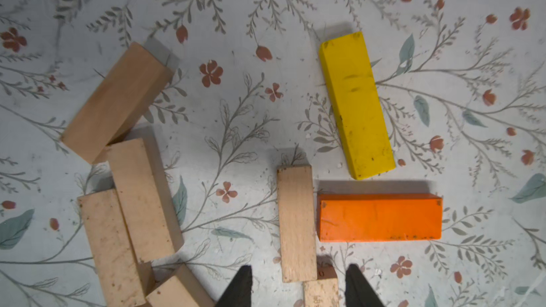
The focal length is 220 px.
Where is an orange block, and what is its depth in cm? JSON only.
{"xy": [355, 217], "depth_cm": 15.4}
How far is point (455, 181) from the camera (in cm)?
17.2
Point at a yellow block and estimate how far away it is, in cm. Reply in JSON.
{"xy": [344, 59], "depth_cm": 14.7}
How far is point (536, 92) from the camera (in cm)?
17.3
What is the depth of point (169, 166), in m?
0.16
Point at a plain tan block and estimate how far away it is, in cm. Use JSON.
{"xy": [180, 300], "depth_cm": 14.8}
